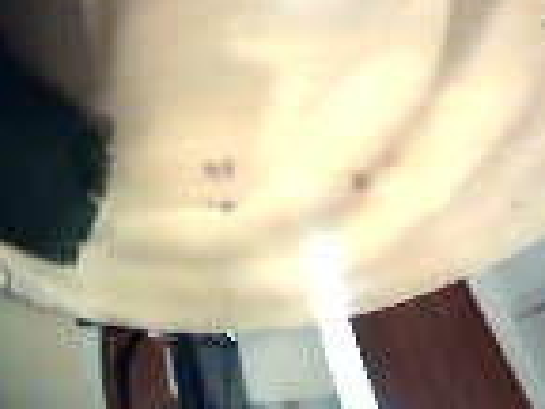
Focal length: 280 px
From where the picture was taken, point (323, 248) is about 12 centimetres away.
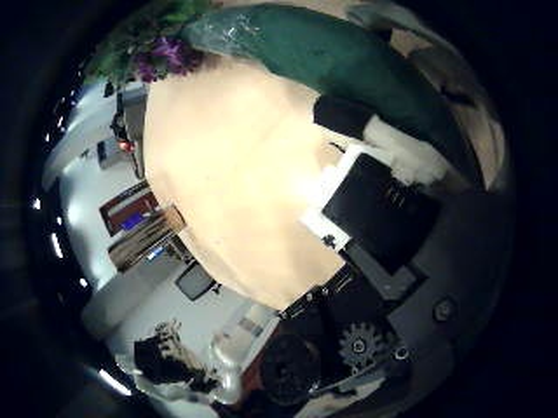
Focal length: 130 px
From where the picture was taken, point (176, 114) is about 16 centimetres away.
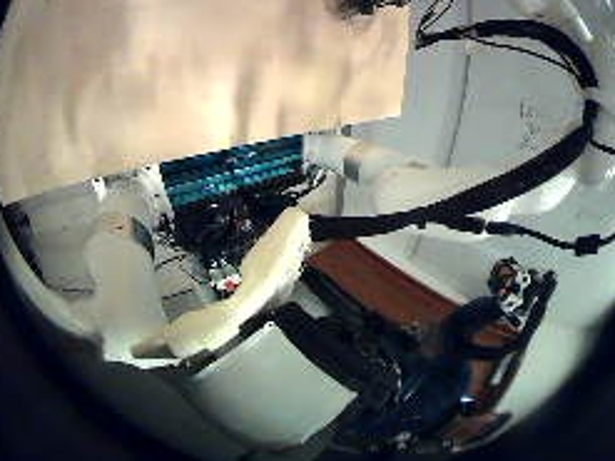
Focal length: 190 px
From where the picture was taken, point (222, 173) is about 36 centimetres away.
